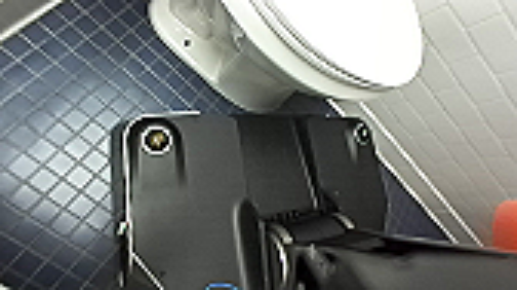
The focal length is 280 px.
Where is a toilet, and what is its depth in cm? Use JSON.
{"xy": [269, 47], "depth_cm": 49.9}
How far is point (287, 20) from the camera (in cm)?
45.2
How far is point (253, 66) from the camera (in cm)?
72.4
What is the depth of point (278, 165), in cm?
65.8
